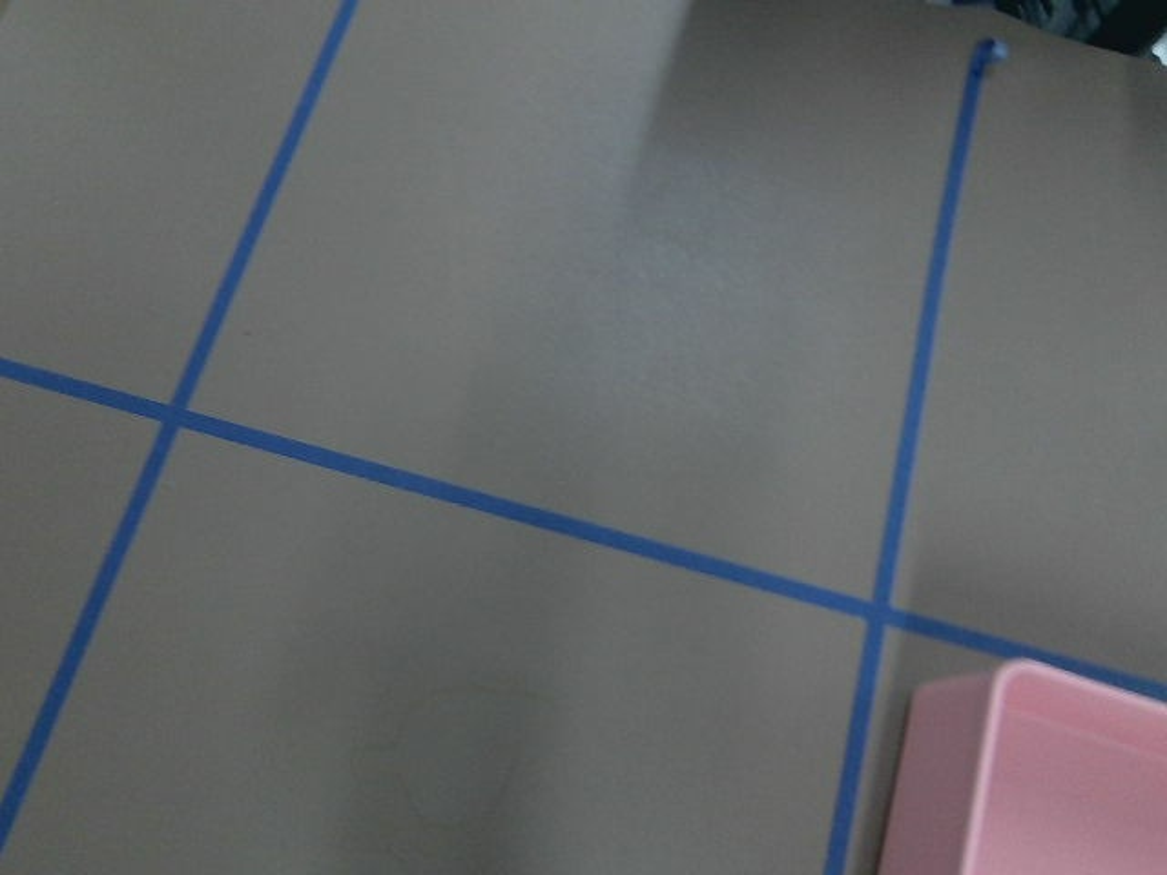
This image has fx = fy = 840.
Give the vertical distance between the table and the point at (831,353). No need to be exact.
0 cm

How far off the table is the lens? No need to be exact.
46 cm

